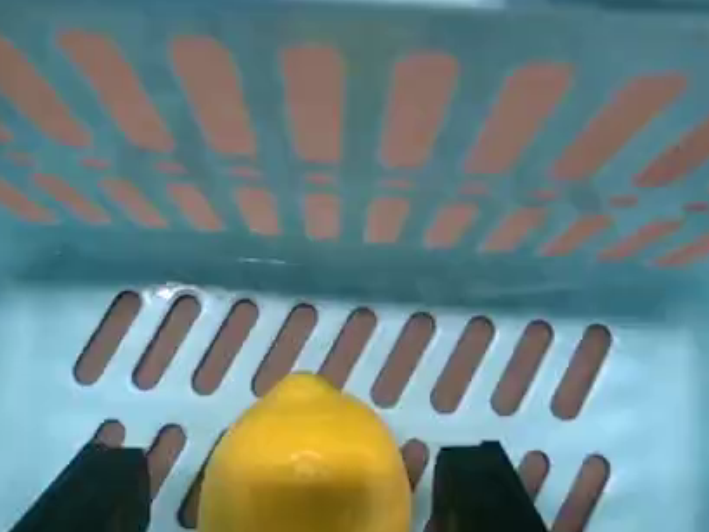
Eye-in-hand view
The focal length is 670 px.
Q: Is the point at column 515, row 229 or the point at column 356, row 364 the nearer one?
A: Comparing how far the point at column 515, row 229 and the point at column 356, row 364 are from the camera, the nearer is the point at column 515, row 229.
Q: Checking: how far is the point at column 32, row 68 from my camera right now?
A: The camera is separated from the point at column 32, row 68 by 0.121 m.
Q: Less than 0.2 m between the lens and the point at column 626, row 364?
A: no
